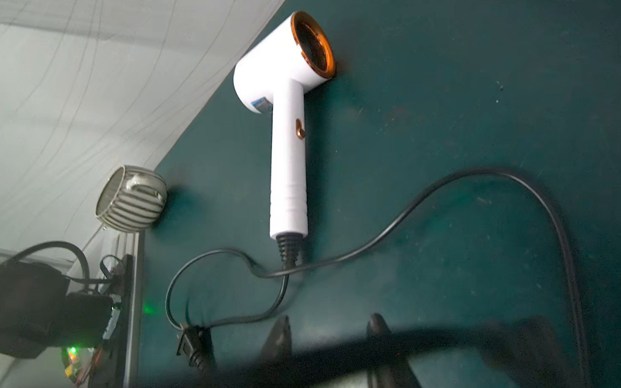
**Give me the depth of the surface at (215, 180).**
440 millimeters

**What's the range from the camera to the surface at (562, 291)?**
145 millimeters

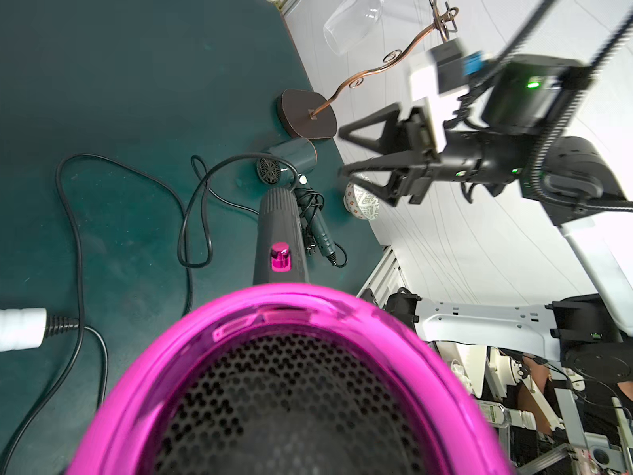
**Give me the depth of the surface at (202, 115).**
433 millimeters

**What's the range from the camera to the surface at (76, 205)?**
276 millimeters

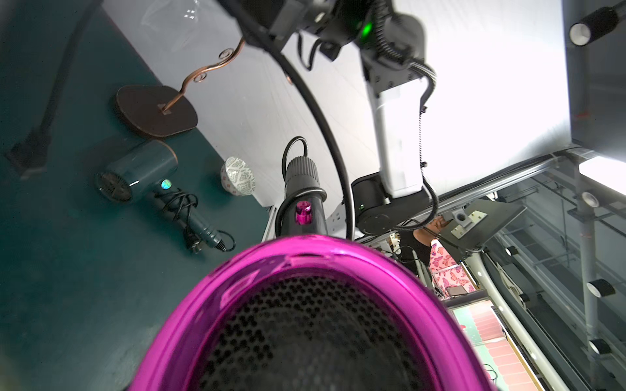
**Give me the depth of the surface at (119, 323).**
315 millimeters

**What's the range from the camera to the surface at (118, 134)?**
431 millimeters

